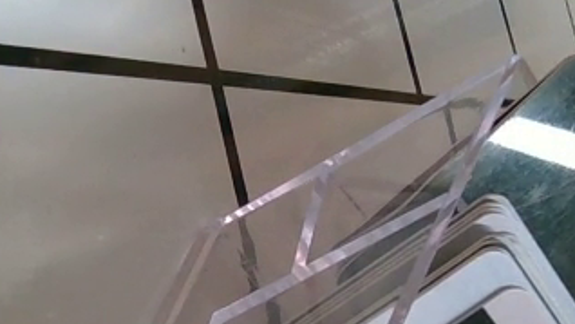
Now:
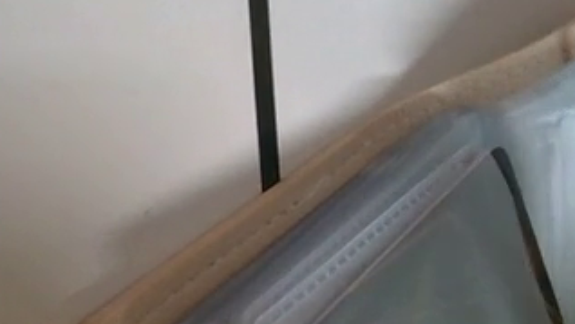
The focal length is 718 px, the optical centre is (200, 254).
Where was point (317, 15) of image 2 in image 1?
out of view
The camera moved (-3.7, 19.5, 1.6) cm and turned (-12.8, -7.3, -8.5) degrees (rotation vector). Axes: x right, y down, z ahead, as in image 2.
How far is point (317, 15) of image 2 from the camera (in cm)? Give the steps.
In image 1: out of view, so can't triangulate
Depth ≈ 11.1 cm
